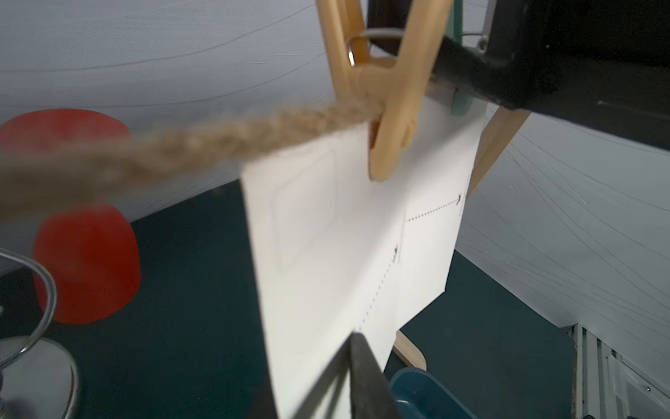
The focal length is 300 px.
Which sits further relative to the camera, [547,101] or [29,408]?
[29,408]

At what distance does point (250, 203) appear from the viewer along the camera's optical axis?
48mm

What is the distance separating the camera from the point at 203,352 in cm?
42.0

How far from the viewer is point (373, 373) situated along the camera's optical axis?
0.261ft

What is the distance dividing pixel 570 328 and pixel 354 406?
841mm

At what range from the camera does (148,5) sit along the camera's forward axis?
32.3 centimetres

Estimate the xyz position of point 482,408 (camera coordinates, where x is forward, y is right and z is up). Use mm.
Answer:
(503, 226, -285)

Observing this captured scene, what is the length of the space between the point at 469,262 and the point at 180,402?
622 mm

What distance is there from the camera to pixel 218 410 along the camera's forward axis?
385mm

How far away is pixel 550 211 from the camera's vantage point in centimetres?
65.0

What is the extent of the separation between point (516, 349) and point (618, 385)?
214 millimetres

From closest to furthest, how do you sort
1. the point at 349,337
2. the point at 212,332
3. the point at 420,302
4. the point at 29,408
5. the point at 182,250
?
the point at 349,337, the point at 420,302, the point at 29,408, the point at 212,332, the point at 182,250

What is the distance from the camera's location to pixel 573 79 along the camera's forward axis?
3.98 inches

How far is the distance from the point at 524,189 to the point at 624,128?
0.652 metres

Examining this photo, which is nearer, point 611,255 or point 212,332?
point 212,332

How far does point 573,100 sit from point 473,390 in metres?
0.534

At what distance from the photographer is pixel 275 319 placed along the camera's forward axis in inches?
2.32

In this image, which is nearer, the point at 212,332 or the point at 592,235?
the point at 212,332

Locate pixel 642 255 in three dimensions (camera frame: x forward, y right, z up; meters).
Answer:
(0.590, 0.567, -0.076)

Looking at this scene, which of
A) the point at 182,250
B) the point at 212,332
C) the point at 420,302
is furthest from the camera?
the point at 182,250

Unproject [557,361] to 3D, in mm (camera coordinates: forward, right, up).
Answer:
(616, 420, -267)

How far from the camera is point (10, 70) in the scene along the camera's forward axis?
262 mm

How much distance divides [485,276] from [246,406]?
56.1 centimetres
